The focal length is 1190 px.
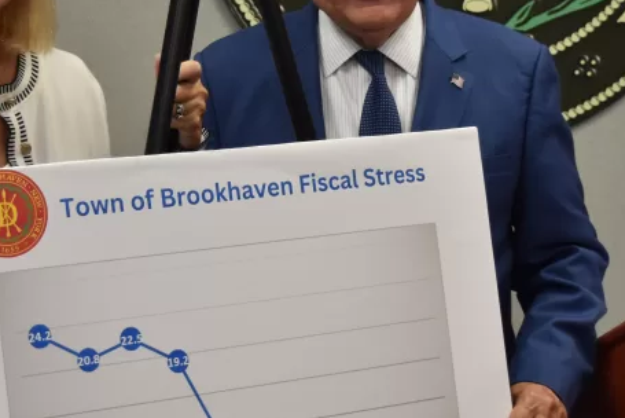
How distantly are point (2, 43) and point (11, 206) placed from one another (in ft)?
1.49

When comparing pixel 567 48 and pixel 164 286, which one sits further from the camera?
pixel 567 48

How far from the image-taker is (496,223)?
166cm

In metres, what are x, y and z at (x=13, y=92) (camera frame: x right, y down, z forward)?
(-0.41, -0.16, 1.61)

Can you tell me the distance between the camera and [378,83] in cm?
171

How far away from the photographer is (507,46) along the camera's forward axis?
67.9 inches

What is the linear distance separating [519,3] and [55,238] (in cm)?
161

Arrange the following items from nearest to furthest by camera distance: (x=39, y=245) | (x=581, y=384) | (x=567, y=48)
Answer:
(x=39, y=245), (x=581, y=384), (x=567, y=48)

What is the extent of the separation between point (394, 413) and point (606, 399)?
408 millimetres

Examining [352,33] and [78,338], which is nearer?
[78,338]

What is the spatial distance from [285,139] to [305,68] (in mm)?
117

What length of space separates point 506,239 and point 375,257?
315 millimetres

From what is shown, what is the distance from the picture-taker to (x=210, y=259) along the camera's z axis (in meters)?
1.37

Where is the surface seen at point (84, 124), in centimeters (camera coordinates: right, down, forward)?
(-33, -12, 171)

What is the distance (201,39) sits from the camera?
8.24ft

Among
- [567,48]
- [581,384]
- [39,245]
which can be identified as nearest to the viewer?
[39,245]

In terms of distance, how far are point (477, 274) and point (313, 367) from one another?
243mm

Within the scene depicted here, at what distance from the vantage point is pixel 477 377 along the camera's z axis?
1477mm

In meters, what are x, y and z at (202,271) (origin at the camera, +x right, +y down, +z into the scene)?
(-0.13, 0.07, 1.37)

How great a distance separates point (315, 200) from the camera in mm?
1422

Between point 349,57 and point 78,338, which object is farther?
point 349,57

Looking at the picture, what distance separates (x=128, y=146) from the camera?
2.52 meters

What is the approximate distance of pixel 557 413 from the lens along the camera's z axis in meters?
1.53
